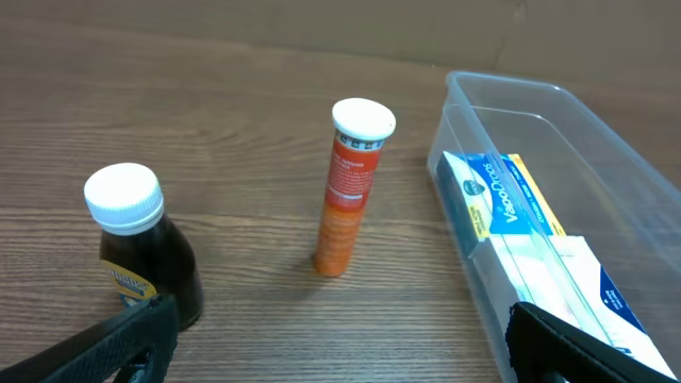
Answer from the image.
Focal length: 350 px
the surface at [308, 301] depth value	25.0 centimeters
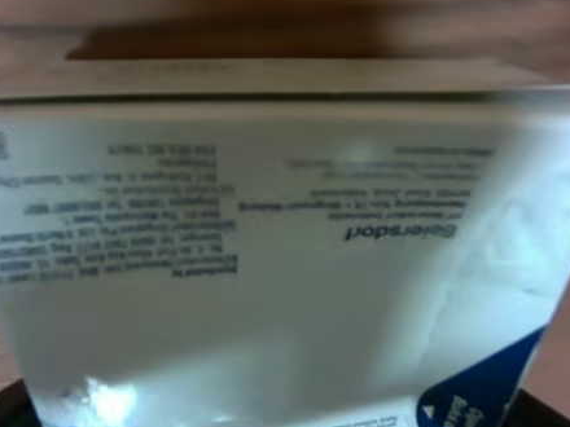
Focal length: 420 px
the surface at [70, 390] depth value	5.8 centimeters
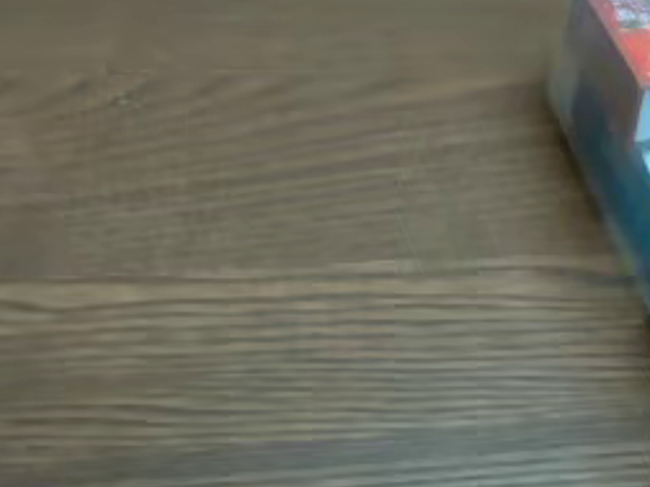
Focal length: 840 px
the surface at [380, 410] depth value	26.4 centimeters
